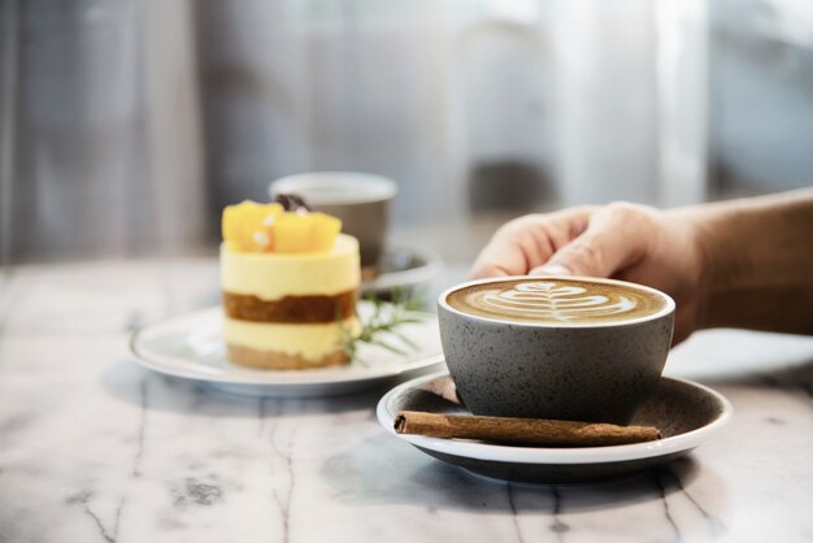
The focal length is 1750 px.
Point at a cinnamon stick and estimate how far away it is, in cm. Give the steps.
Position in the image: (522, 429)
Endpoints: (395, 424), (660, 437)
Size in pixels = sqrt((660 - 395)^2 + (437 - 424)^2) = 265 px
Real size: about 11.2 cm
Depth = focal length * real size / size in pixels = 1750 * 11.2 / 265 = 74.0 cm
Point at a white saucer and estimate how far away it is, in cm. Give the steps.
Position in the image: (561, 463)
Endpoints: (390, 431), (727, 421)
Size in pixels = sqrt((727 - 390)^2 + (431 - 421)^2) = 337 px
Real size: about 14.2 cm
Depth = focal length * real size / size in pixels = 1750 * 14.2 / 337 = 73.7 cm
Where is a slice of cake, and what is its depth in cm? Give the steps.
Position in the image: (287, 287)
Endpoints: (272, 204), (301, 368)
Size in pixels = sqrt((301 - 272)^2 + (368 - 204)^2) = 167 px
Real size: about 8.9 cm
Depth = focal length * real size / size in pixels = 1750 * 8.9 / 167 = 93.3 cm
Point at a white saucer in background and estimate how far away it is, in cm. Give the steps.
Position in the image: (213, 369)
Endpoints: (133, 351), (442, 364)
Size in pixels = sqrt((442 - 133)^2 + (364 - 351)^2) = 309 px
Real size: about 16.7 cm
Depth = focal length * real size / size in pixels = 1750 * 16.7 / 309 = 94.6 cm
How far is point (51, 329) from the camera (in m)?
1.089
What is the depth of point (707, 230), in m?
1.003
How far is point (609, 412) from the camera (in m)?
0.755
